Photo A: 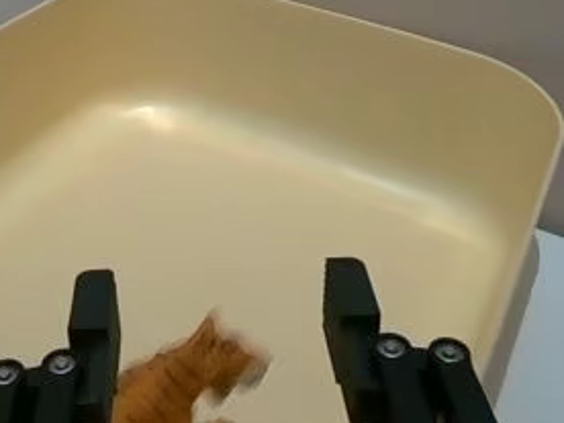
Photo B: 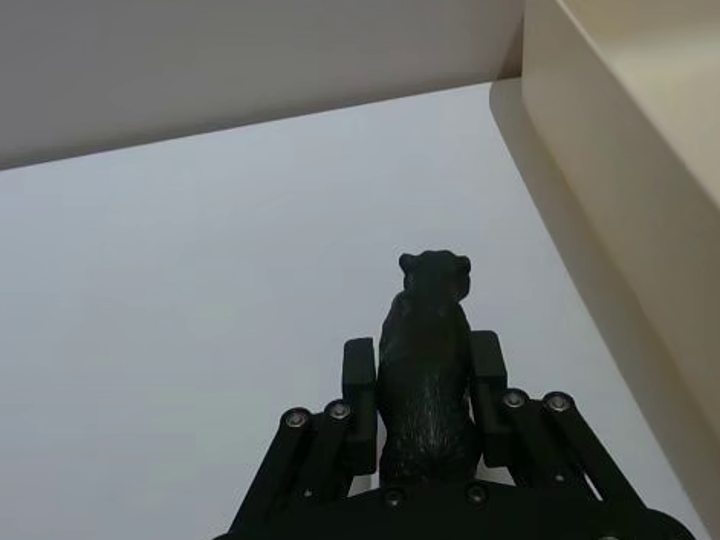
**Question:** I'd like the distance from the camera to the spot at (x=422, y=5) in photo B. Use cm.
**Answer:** roughly 26.7 centimeters

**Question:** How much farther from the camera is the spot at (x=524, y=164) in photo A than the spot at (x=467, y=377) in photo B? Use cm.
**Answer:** 19.4 centimeters

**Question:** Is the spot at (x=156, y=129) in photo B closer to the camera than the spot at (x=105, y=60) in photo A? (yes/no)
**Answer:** yes

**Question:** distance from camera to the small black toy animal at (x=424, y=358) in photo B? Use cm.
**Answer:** roughly 15.8 centimeters

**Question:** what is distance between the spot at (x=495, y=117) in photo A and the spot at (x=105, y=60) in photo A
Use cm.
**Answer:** roughly 20.0 centimeters

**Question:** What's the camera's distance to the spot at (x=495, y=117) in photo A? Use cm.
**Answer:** roughly 36.6 centimeters

